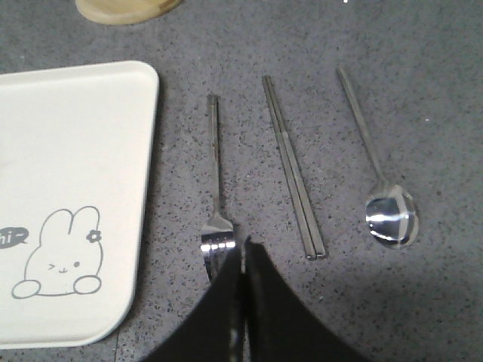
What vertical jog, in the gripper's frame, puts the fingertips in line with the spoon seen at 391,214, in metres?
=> 0.055 metres down.
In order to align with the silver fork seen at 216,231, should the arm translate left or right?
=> Left.
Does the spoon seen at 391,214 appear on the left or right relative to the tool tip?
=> Right.
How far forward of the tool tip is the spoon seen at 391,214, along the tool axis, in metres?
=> 0.150 metres.
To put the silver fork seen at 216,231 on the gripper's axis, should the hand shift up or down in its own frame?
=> Down.
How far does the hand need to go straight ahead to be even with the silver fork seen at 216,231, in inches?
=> 5.7 inches.
